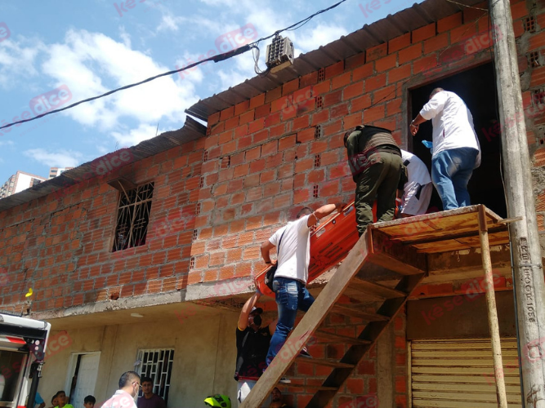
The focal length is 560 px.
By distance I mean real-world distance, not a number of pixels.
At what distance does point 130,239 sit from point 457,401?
20.0 ft

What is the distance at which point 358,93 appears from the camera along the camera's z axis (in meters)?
6.95

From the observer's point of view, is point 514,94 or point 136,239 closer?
point 514,94

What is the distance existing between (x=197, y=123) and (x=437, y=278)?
15.5 feet

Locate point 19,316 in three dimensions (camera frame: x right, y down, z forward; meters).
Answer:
(-2.90, 1.29, 6.52)

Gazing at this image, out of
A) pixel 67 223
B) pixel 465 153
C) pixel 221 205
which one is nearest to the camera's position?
pixel 465 153

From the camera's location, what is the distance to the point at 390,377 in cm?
651

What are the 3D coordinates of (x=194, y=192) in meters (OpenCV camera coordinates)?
(-1.25, -0.18, 9.15)

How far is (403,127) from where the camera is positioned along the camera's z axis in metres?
6.34

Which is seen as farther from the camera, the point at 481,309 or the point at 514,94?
the point at 481,309

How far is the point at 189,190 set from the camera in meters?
9.27

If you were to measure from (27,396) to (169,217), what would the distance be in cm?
370

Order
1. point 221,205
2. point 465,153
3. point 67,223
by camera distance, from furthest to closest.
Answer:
point 67,223
point 221,205
point 465,153

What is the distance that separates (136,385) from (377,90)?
423cm

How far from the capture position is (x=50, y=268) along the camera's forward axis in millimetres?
11008

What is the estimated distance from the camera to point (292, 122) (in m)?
7.54

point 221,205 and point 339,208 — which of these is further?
point 221,205

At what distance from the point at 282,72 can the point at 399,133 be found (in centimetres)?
212

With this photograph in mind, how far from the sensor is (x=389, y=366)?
6.55 meters

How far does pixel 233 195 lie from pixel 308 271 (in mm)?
2462

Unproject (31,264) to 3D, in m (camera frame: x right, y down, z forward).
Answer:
(-4.90, 1.24, 11.58)

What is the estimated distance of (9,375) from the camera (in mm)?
6336

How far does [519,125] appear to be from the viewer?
4241mm
